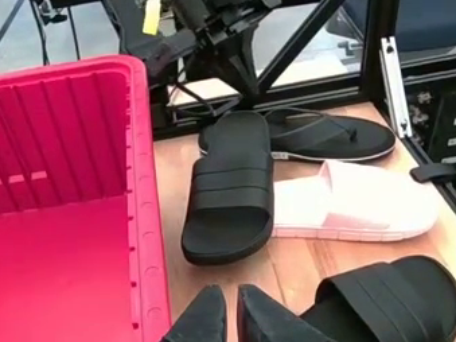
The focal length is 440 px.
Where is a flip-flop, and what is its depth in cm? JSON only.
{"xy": [229, 216], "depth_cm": 50.6}
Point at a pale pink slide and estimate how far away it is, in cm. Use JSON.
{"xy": [357, 203], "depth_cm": 50.0}
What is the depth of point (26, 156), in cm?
58.9
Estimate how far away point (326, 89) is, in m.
0.763
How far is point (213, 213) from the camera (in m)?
0.512
